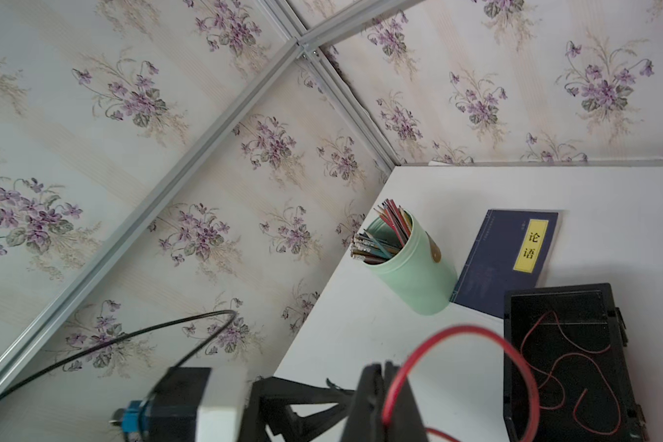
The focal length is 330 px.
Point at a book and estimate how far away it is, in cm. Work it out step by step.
Location: (506, 259)
Endpoints: (484, 312), (525, 210)
Span in pixels = sqrt((525 - 484)^2 + (312 - 210)^2) = 110 px
True span: about 18.2 cm
Distance = focal length * true span / span in pixels = 330 * 18.2 / 110 = 54.6 cm
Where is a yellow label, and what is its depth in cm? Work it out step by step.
Location: (532, 243)
Endpoints: (522, 271), (540, 220)
Span in pixels = sqrt((540 - 522)^2 + (271 - 220)^2) = 54 px
True span: about 8.8 cm
Distance = focal length * true span / span in pixels = 330 * 8.8 / 54 = 53.8 cm
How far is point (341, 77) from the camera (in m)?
0.82
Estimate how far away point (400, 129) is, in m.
0.85
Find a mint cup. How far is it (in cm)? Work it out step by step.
Location: (418, 273)
Endpoints: (395, 292), (438, 246)
Span in pixels = sqrt((438 - 395)^2 + (292 - 246)^2) = 63 px
True span: about 9.8 cm
Distance = focal length * true span / span in pixels = 330 * 9.8 / 63 = 51.3 cm
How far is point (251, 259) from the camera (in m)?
0.72
